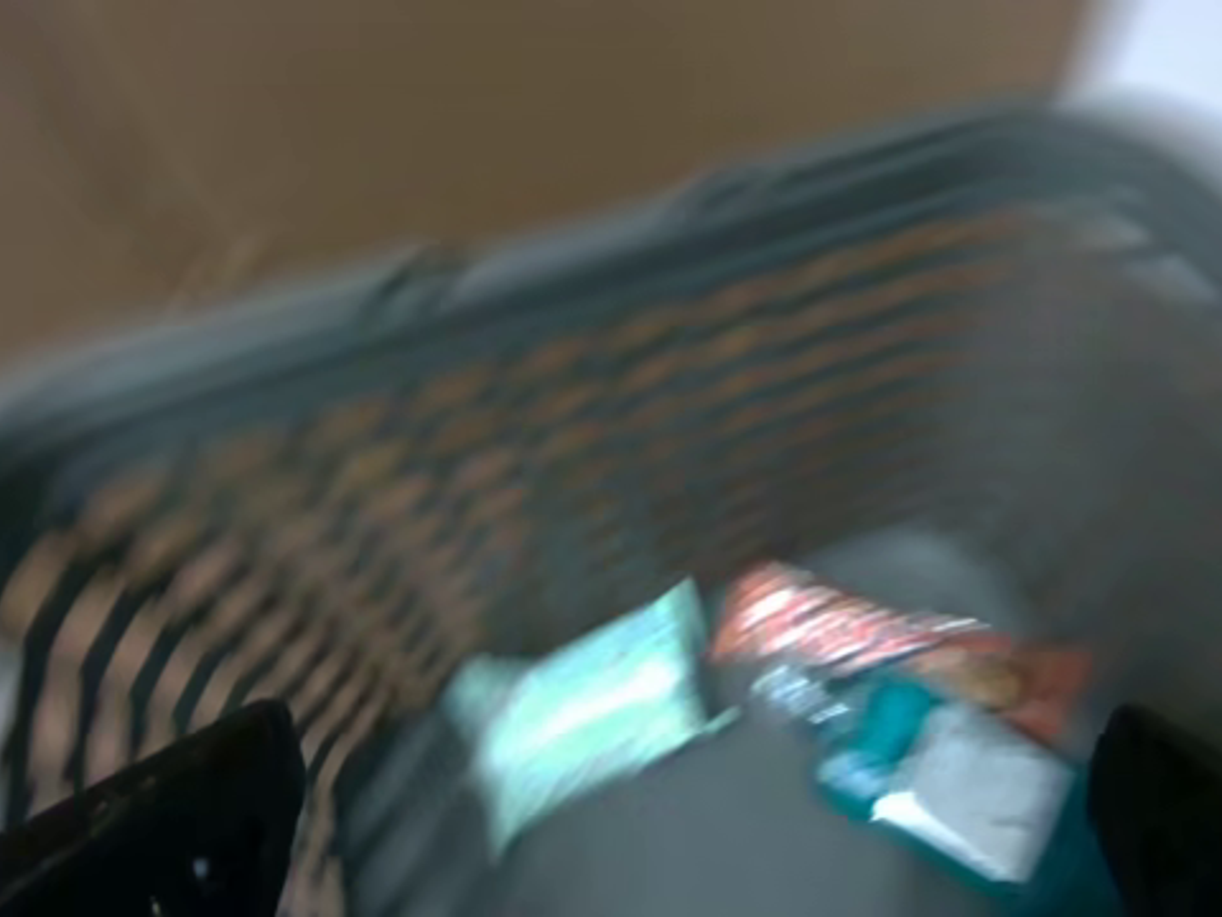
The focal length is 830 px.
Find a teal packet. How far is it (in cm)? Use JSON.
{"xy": [935, 775], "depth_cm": 36.3}
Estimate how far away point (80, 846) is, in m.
0.064
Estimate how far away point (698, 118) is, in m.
0.453
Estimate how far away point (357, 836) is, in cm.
39.2
